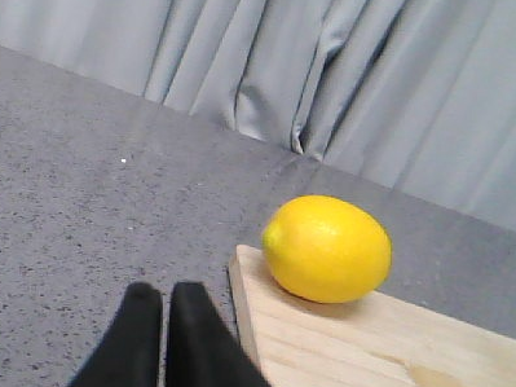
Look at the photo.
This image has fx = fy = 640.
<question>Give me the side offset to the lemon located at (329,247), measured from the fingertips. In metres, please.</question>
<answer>right: 0.094 metres</answer>
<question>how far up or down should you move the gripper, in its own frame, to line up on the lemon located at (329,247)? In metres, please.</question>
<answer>down: 0.107 metres</answer>
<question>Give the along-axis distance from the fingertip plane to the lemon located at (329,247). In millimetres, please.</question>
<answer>around 217 millimetres</answer>
